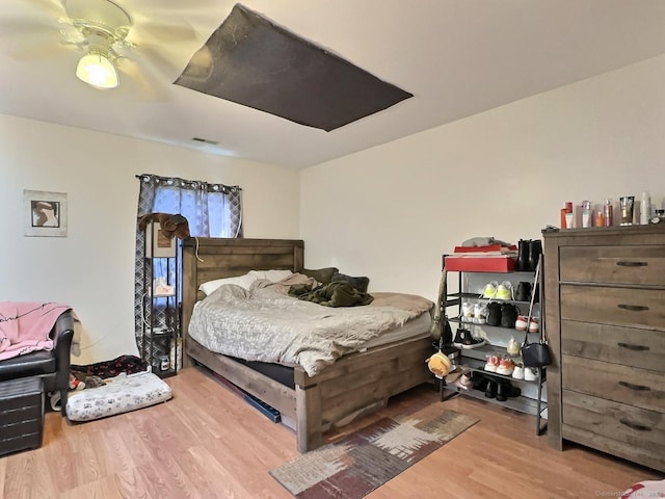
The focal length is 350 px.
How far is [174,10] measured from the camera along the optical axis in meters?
1.66

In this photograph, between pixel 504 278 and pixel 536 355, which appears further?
pixel 504 278

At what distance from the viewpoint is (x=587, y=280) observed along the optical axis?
2.00 metres

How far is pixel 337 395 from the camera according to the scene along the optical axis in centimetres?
224

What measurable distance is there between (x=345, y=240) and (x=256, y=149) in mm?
1459

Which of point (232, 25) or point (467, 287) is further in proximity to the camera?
point (467, 287)

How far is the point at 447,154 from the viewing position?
318 centimetres

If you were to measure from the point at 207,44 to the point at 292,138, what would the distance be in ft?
5.47

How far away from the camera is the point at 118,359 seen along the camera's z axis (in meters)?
3.43

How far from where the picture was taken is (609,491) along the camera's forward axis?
1689 mm

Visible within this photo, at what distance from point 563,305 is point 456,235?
3.77ft

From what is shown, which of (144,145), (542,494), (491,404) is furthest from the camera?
(144,145)

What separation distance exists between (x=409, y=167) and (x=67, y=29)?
274 centimetres

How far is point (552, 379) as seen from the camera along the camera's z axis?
212 cm

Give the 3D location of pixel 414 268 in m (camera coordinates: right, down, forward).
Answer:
(0.80, 0.19, 3.42)

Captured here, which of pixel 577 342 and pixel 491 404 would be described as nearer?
pixel 577 342

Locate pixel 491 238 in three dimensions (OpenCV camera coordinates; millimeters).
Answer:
(1248, -85, 2740)

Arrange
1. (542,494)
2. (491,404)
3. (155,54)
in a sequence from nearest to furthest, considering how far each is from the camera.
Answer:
(542,494), (155,54), (491,404)

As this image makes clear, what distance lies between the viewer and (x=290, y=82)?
7.59ft

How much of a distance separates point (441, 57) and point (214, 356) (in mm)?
2881

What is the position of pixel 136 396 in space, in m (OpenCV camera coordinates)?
(-1.47, 1.10, 2.62)

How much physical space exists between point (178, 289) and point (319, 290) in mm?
1518

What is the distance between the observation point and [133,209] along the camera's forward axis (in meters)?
3.61
